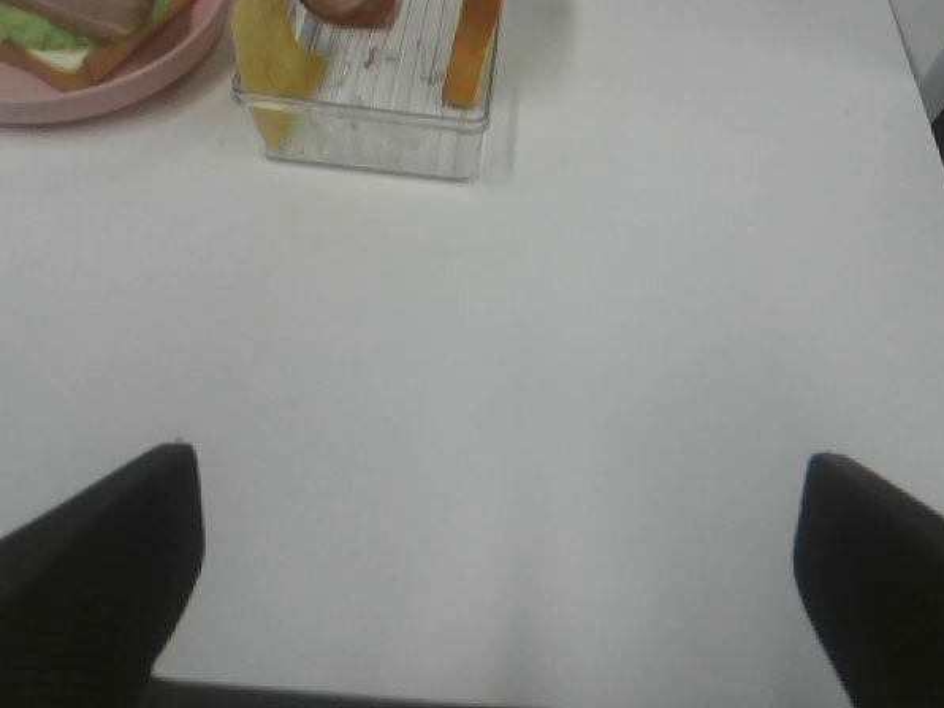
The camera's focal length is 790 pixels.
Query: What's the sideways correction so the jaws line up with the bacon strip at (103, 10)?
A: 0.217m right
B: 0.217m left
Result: B
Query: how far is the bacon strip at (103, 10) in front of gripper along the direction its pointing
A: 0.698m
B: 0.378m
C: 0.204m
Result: B
